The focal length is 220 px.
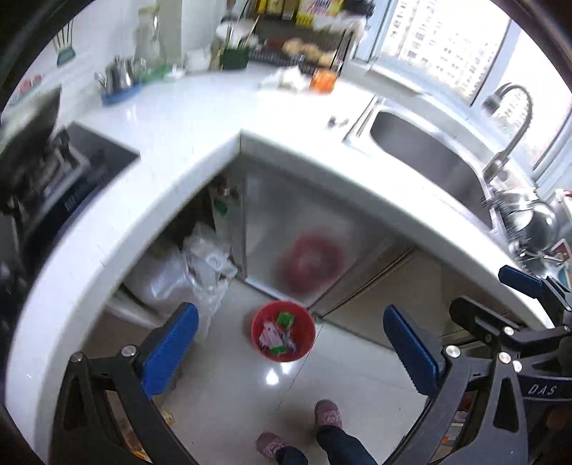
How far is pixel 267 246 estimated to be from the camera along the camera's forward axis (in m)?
0.60

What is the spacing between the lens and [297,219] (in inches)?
17.69

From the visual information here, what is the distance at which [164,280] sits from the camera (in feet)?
1.60

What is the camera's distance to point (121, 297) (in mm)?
348

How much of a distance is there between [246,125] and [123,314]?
0.40 metres

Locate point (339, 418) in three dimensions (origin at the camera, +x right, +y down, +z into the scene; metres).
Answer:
(0.206, 0.703, 0.642)

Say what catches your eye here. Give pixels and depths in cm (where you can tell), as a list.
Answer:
- white counter [200,117]: 32.4 cm
- black stove [53,179]
- metal cabinet door [292,229]: 48.4 cm
- red bin [283,330]: 78.4 cm
- pale tiled floor [228,390]: 72.3 cm

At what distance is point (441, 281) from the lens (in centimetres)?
37.7

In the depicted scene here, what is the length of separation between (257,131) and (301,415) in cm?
99.5

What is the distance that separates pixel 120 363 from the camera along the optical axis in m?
0.05

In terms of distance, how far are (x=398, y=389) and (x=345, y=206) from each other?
1.02 metres

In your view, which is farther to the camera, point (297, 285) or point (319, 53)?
point (297, 285)

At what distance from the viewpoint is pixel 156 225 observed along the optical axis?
238 mm

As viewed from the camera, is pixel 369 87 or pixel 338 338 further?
pixel 338 338

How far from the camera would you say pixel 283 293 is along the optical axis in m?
0.86

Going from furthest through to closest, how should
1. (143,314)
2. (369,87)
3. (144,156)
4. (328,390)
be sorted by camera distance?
1. (328,390)
2. (369,87)
3. (143,314)
4. (144,156)

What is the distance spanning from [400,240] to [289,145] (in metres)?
0.25

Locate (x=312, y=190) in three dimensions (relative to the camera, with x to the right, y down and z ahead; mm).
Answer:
(42, -84, 360)
